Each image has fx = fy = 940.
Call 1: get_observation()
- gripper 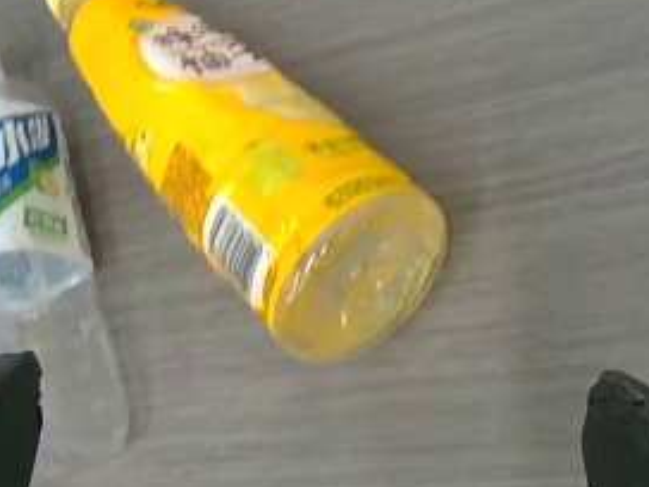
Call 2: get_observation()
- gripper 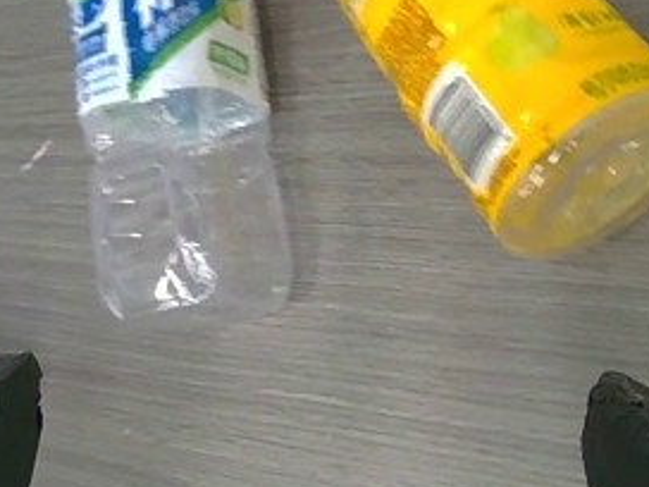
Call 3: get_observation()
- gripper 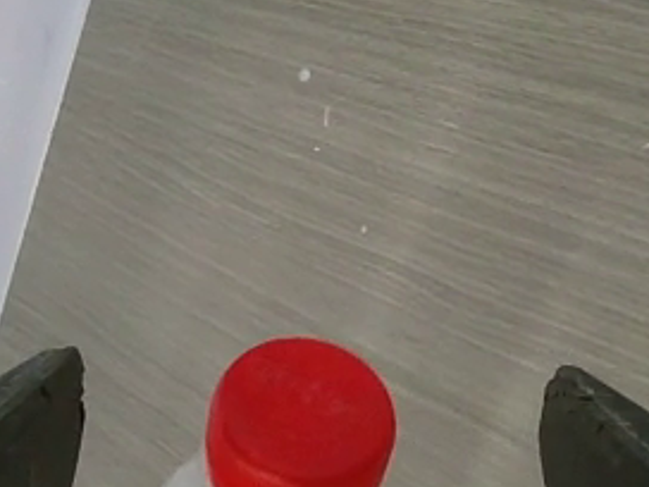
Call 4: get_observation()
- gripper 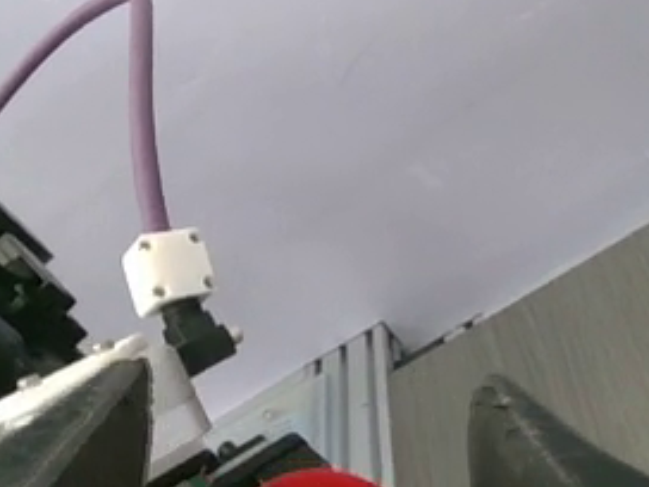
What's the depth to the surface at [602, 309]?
Approximately 68.6 centimetres.

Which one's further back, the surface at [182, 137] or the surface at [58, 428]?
The surface at [182, 137].

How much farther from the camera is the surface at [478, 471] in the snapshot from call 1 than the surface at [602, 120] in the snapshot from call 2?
6.8 centimetres.

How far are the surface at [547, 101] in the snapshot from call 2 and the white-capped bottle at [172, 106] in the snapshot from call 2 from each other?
Approximately 14.3 centimetres.

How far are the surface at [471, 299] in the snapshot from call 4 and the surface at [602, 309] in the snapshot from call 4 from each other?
Approximately 18.0 centimetres.

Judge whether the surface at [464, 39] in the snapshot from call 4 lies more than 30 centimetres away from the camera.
Yes.

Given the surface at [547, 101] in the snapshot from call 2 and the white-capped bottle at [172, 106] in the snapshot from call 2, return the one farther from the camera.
The white-capped bottle at [172, 106] in the snapshot from call 2.

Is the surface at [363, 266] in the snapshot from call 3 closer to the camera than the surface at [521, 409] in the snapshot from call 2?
No.

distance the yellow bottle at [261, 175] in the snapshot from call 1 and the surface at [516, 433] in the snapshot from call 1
Approximately 11.9 centimetres.

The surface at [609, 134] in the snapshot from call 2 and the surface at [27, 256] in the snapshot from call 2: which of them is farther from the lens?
The surface at [27, 256] in the snapshot from call 2.

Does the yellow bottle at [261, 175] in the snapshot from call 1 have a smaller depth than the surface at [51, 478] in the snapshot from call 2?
Yes.

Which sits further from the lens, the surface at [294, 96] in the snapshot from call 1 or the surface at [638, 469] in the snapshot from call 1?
The surface at [294, 96] in the snapshot from call 1.

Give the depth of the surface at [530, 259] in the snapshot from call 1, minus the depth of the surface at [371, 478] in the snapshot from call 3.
16.2 centimetres.

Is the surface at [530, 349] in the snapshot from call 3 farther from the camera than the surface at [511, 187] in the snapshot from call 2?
Yes.

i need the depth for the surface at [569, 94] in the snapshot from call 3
Approximately 40.9 centimetres.

